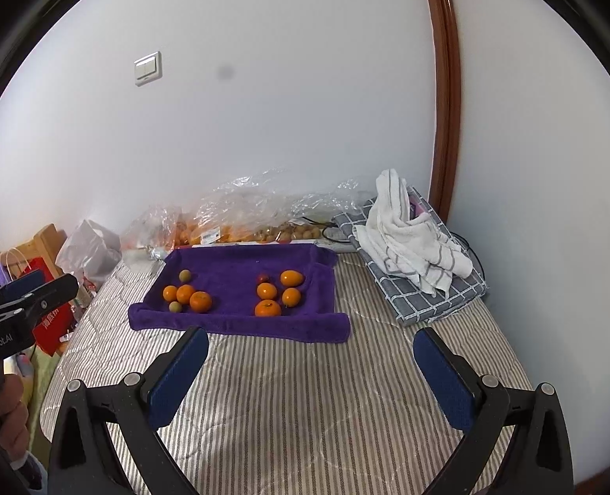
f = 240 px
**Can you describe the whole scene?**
A striped, quilted surface stands against a pale wall, with a purple cloth holding small round fruits in two groups. Behind the cloth are clear plastic bags with more small round items, and to the right a white cloth lies on a checked grey item. The dark jaws of a gripper reach in from the bottom, and part of another device and a hand show at the left edge.

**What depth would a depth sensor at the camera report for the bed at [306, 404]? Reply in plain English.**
26.6 cm or so.

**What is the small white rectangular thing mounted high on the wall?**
A wall switch

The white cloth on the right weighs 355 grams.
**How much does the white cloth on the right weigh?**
355 grams

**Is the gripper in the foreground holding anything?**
No, its two jaws are open with nothing between them.

